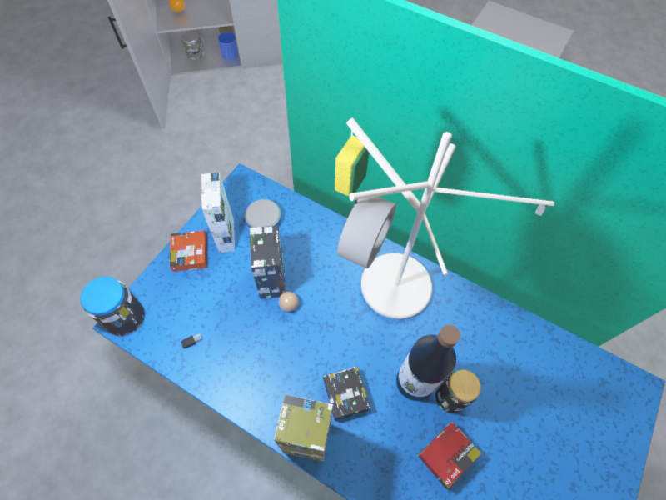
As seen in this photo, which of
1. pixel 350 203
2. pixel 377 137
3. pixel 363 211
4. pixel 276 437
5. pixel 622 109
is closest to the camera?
pixel 363 211

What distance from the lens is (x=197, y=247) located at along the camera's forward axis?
3.467ft

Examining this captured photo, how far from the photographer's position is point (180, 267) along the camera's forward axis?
3.429 ft

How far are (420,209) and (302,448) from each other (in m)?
0.429

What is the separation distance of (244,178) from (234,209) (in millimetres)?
96

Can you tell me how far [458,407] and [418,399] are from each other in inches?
3.29

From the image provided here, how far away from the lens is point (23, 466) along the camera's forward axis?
1.470 m

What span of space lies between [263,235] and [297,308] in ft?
0.634

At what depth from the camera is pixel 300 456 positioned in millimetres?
864

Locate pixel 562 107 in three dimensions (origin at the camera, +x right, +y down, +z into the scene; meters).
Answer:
(0.433, -0.270, 0.878)

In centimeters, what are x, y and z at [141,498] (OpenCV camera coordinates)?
(-59.0, 76.7, 143.4)

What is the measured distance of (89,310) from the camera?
2.864 feet

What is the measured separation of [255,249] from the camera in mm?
912

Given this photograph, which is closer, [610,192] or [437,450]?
[437,450]

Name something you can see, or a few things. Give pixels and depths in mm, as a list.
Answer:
- plug [191,341]: 967 mm
- box [217,212]: 939 mm

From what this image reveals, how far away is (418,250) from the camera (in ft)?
5.049

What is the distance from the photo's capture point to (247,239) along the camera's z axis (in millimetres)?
1102

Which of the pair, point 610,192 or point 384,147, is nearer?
point 610,192
